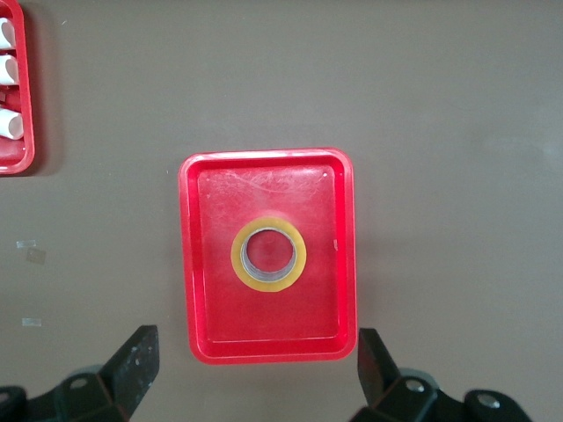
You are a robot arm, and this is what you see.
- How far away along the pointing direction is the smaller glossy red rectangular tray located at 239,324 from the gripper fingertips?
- 0.381 m
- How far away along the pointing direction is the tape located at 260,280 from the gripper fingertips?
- 0.338 m
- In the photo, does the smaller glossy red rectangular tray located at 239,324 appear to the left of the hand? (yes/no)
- yes
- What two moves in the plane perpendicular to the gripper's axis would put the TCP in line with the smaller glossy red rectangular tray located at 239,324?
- left: 0.058 m, down: 0.171 m
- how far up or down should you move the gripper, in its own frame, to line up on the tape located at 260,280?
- down: 0.082 m
